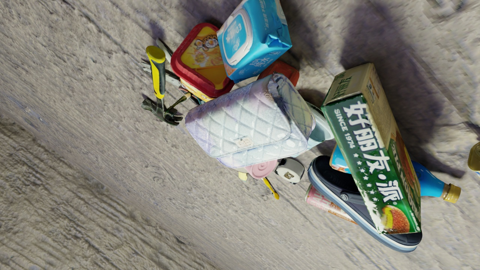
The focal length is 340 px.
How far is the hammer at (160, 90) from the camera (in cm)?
84.0
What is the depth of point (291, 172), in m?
0.835
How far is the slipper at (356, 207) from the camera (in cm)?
68.7
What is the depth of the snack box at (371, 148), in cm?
51.6
